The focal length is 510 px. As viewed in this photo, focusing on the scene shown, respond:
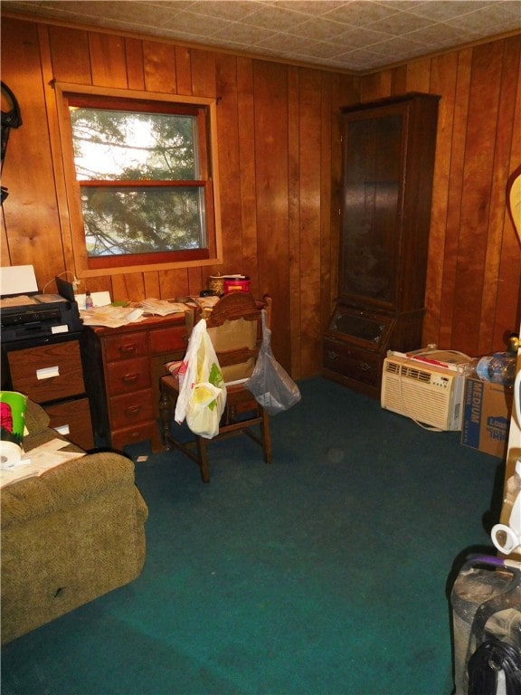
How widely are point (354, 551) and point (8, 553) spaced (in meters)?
1.36

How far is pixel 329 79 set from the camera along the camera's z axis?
3.82 metres

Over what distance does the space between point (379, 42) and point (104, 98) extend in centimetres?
173

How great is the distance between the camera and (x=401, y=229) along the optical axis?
3.49 meters

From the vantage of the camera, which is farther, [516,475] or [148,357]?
[148,357]

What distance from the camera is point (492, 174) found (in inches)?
128

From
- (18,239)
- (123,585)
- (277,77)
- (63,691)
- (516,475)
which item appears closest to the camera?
(516,475)

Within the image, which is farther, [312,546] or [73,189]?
[73,189]

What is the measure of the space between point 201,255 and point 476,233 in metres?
1.86

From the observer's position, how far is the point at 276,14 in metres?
2.67

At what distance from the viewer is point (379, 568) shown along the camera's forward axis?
2088mm

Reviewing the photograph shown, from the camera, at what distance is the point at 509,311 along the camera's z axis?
328 centimetres

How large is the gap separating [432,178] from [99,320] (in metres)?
2.46

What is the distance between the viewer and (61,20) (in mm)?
2727

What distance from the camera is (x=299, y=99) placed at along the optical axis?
3.71 metres

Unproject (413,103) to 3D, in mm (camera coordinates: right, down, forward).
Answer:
(991, -1575, 3299)

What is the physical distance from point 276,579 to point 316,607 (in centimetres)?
20

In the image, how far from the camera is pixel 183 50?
3178 millimetres

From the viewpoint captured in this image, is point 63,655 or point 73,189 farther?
point 73,189

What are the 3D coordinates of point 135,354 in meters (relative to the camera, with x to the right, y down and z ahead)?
(-0.70, 0.04, 2.86)

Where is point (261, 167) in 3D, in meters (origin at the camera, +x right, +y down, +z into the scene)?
(0.01, -1.29, 3.66)

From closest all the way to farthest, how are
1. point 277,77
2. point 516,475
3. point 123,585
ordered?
point 516,475
point 123,585
point 277,77

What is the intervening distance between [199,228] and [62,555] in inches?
96.4
